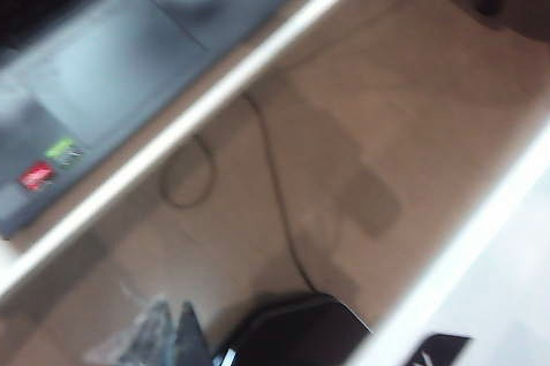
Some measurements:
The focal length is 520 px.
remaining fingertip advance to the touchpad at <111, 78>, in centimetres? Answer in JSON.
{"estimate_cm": 28.5}

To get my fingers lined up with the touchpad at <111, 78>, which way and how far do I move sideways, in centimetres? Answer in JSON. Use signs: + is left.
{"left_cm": 7.5}

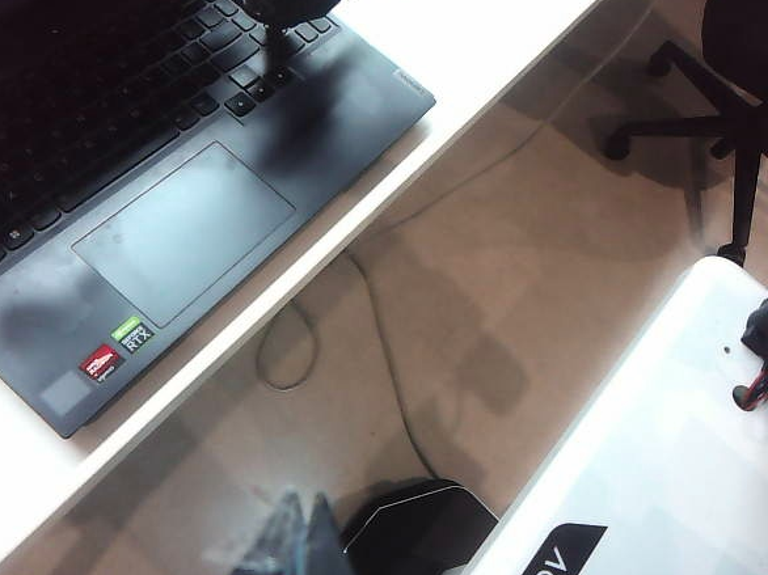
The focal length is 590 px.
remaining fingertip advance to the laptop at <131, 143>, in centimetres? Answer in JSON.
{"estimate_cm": 32.7}

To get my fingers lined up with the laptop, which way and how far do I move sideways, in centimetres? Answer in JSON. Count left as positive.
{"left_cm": 14.6}

